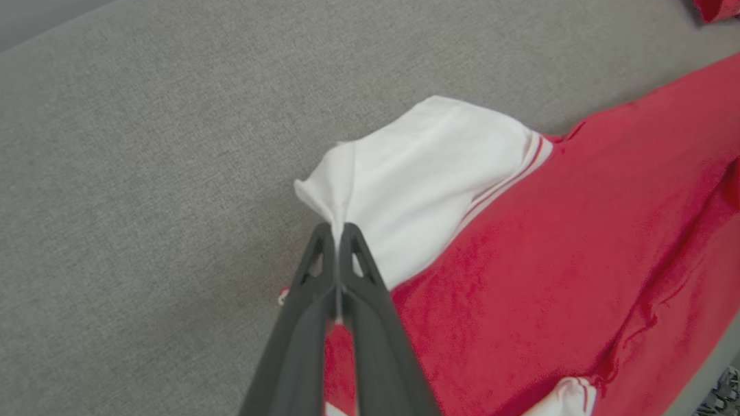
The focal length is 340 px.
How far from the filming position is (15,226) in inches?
6.26

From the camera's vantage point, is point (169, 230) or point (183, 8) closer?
point (169, 230)

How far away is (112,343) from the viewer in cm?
15.8

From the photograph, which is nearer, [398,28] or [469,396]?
[469,396]

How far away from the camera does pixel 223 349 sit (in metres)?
0.172

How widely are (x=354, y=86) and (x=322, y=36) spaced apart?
0.145 ft

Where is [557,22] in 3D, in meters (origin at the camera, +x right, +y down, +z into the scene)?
(0.165, -0.163, 0.298)

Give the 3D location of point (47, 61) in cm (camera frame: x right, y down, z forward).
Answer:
(-20.0, -9.1, 18.5)

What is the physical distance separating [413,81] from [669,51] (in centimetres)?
24.7

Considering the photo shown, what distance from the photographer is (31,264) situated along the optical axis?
15.7 cm

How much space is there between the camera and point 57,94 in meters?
0.181

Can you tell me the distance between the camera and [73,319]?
0.512 feet

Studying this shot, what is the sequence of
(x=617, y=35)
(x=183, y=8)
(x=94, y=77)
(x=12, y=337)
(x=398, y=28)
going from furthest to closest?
(x=617, y=35), (x=398, y=28), (x=183, y=8), (x=94, y=77), (x=12, y=337)

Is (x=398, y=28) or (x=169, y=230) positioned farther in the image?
(x=398, y=28)

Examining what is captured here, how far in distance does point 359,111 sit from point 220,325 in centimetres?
15.6

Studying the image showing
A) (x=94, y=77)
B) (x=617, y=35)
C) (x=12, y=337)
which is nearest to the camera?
(x=12, y=337)

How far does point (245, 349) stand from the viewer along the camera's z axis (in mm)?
174

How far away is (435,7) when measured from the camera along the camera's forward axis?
0.266 m

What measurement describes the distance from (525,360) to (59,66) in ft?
1.099

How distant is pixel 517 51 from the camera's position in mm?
276

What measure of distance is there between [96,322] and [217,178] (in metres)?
0.098

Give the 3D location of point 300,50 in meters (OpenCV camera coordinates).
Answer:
(-0.048, -0.109, 0.225)

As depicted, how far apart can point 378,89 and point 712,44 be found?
1.075 feet
